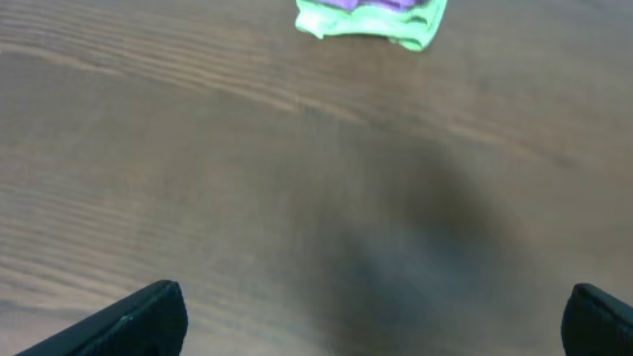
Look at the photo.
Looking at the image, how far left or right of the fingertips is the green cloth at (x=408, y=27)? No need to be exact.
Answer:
4cm right.
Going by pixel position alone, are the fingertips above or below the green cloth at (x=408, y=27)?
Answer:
Below.
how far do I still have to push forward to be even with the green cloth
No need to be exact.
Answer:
Roughly 34cm.
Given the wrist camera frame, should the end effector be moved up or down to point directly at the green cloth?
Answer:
Up.
